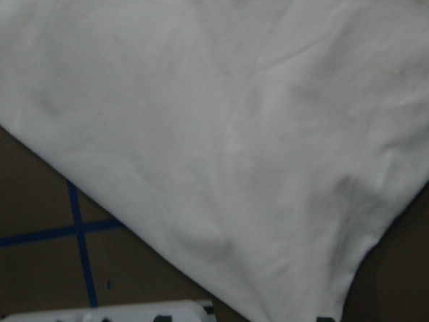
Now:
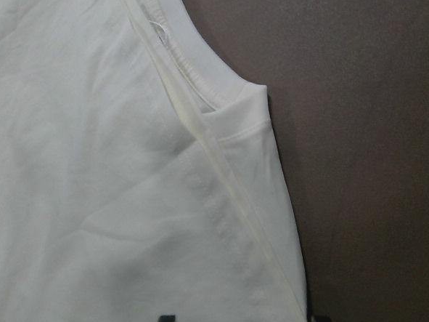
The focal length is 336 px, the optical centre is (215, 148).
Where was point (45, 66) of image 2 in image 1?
out of view
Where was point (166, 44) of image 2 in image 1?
out of view
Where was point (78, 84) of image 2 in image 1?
out of view
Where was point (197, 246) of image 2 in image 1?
[105, 23]
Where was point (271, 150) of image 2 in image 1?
out of view
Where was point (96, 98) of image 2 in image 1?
out of view
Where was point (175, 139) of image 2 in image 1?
out of view
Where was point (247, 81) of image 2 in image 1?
out of view
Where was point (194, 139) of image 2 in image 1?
out of view
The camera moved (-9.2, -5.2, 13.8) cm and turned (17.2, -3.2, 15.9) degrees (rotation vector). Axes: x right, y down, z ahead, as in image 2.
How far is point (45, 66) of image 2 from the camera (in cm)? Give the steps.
In image 1: out of view, so can't triangulate
Depth by eye: about 30.1 cm
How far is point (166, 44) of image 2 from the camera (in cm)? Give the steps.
In image 1: out of view, so can't triangulate
Depth by eye: about 25.0 cm
